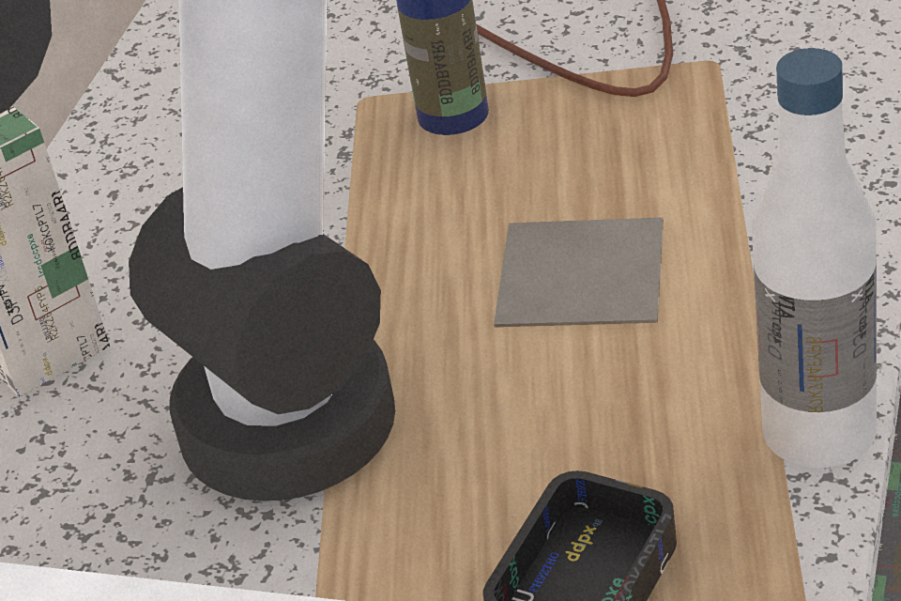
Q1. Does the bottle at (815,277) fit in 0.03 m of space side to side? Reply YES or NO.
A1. NO

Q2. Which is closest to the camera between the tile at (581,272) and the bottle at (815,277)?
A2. bottle

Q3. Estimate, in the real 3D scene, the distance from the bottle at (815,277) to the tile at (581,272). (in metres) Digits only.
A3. 0.247

